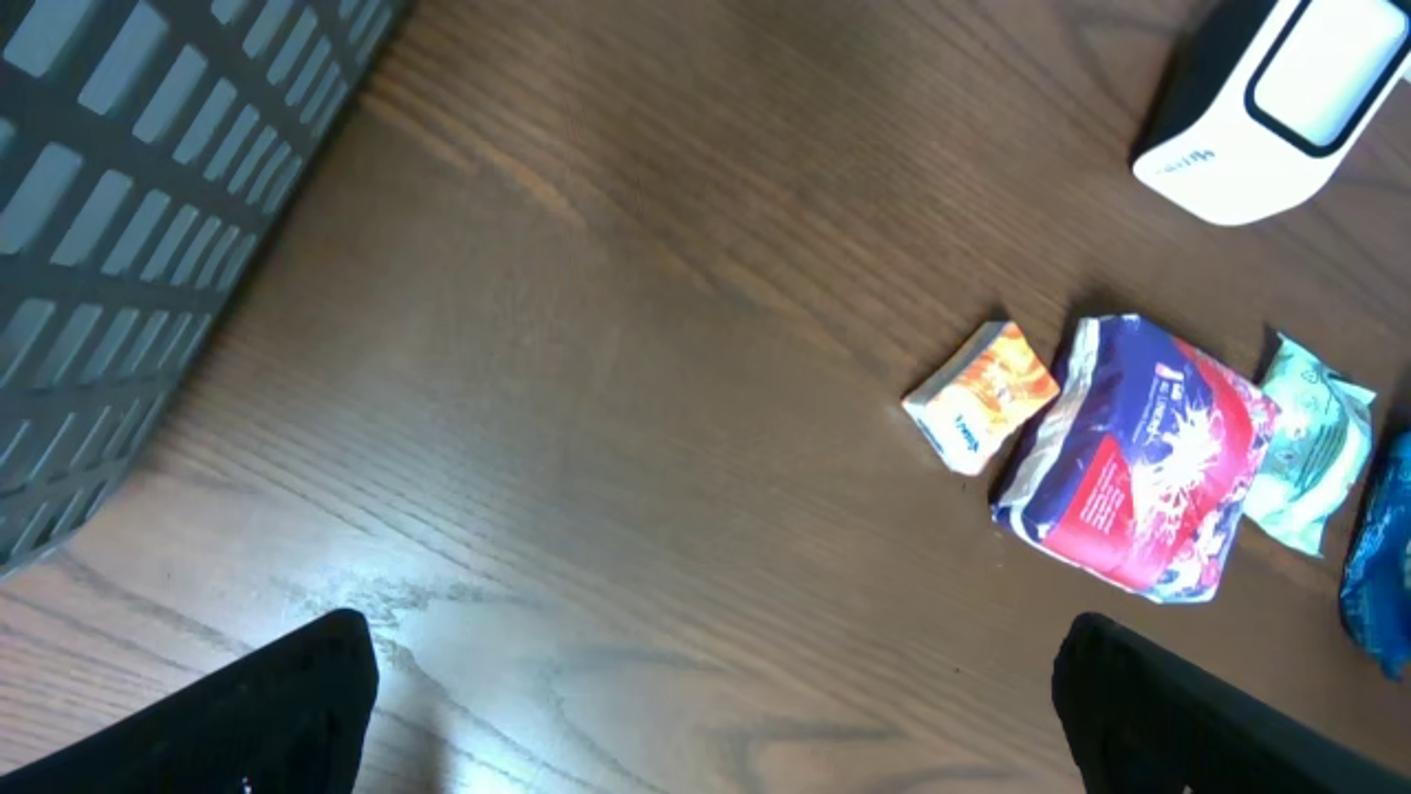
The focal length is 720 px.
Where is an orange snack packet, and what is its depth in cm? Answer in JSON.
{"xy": [993, 387], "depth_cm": 38.4}
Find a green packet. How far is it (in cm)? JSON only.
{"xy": [1319, 448], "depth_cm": 42.7}
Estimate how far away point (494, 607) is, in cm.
36.1
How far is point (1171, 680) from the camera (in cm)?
7.3
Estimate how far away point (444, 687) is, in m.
0.357
